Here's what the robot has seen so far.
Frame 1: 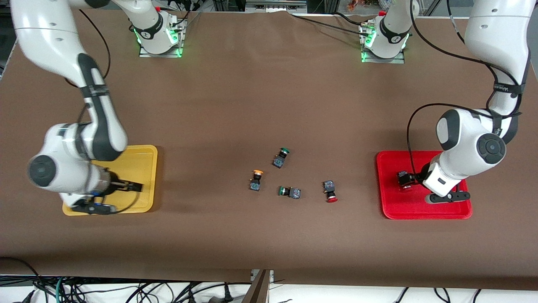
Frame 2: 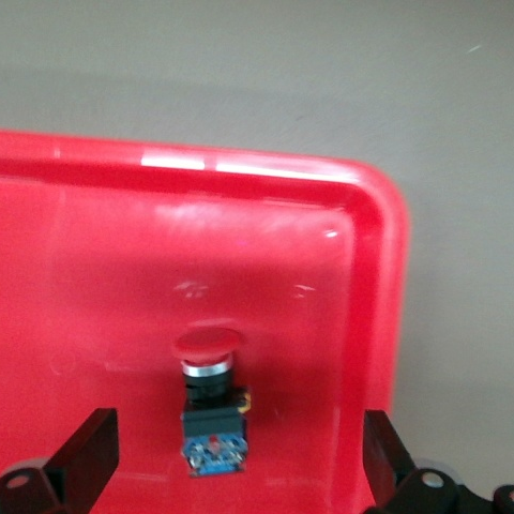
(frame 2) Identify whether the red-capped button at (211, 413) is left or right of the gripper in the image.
left

